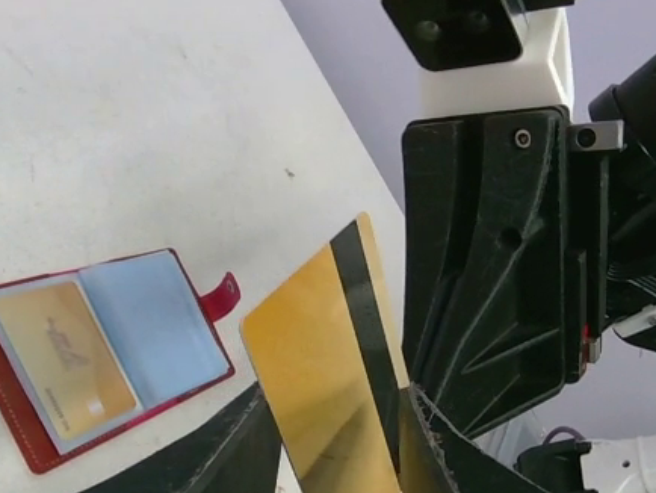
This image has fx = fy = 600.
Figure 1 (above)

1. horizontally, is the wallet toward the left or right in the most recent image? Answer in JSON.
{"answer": "left"}
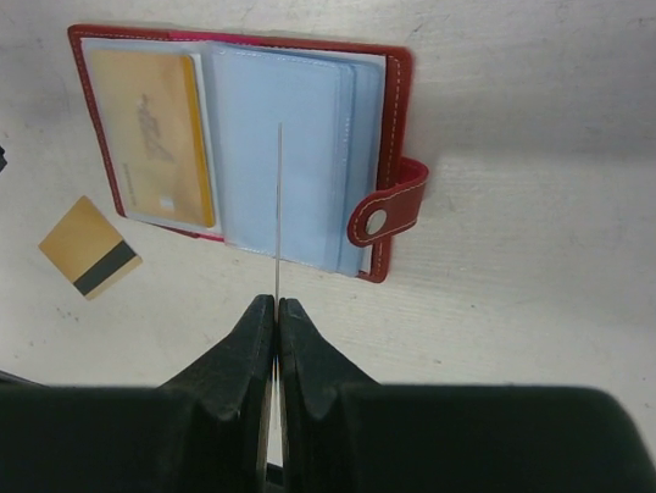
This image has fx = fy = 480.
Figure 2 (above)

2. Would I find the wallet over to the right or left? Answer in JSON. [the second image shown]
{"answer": "left"}
